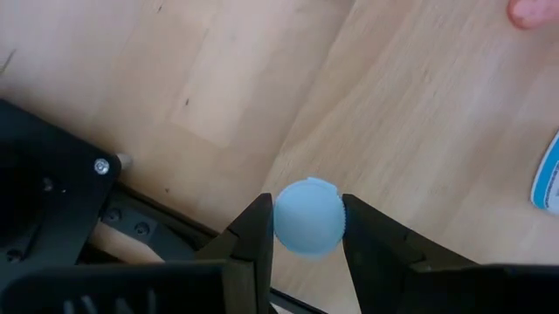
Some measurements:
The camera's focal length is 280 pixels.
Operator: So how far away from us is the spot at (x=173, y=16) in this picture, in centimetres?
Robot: 19.3
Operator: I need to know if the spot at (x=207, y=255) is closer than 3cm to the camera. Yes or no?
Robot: No.
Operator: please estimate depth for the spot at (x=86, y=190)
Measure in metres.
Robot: 0.183
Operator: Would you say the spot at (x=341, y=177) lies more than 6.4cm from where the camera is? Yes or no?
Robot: Yes.
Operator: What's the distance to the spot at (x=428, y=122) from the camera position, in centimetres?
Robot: 15.5
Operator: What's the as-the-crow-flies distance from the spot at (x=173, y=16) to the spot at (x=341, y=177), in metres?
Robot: 0.158
